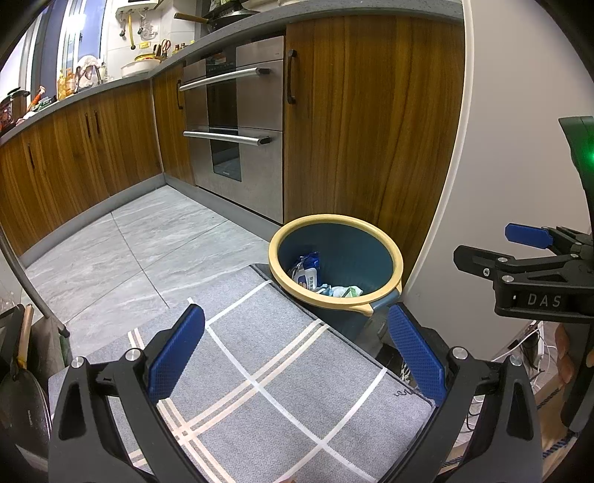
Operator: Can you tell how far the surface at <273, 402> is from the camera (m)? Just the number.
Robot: 0.238
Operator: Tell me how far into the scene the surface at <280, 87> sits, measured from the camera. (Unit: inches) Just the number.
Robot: 19.8
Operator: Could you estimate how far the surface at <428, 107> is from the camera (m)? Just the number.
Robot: 0.322
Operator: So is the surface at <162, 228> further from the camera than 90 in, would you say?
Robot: nope
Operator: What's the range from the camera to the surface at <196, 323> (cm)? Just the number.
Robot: 10.2
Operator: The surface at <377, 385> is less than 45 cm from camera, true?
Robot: yep
